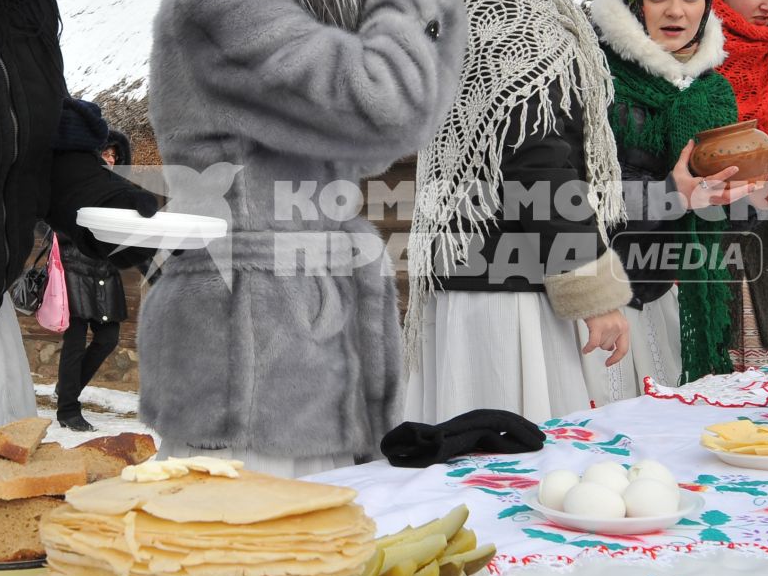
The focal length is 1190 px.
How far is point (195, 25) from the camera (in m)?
1.67
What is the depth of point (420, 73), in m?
1.69
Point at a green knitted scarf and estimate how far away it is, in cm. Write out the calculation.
Location: (702, 233)
Opposite edges: (654, 74), (718, 371)
Apparent span = √((718 - 654)² + (371 - 74)²) = 304 px
True span ≈ 68.6 cm
Depth = focal length · true span / apparent span = 1190 · 68.6 / 304 = 268.5 cm
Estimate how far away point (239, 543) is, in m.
0.76
